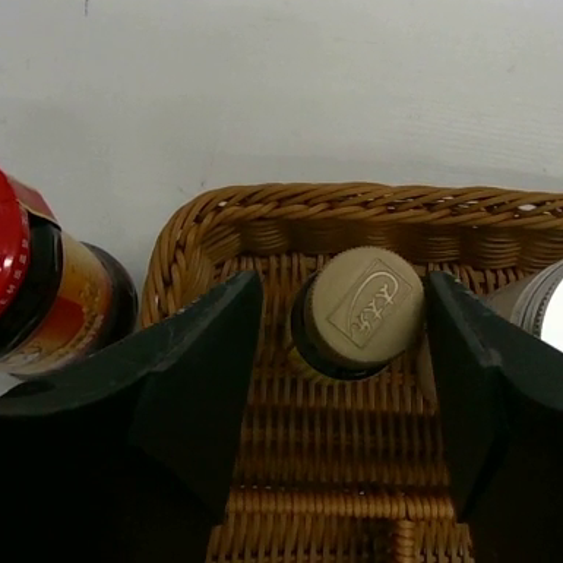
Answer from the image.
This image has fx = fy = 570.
Question: teleop check: sideways distance from claw to the wicker tray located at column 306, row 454 in mm? No need to be exact. Number only. Count left as positive.
Answer: +20

Question: What is the distance between the camera and the wicker tray in mm? No need to be exact. Number only.
Answer: 262

